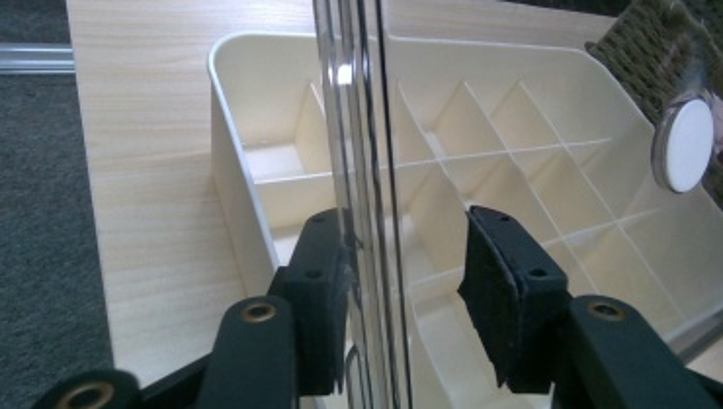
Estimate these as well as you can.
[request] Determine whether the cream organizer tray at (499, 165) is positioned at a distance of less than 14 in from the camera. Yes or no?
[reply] Yes.
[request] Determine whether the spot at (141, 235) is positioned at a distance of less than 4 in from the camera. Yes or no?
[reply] No.
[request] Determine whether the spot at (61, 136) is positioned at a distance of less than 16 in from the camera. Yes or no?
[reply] No.
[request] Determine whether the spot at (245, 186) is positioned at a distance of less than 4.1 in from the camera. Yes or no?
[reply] No.
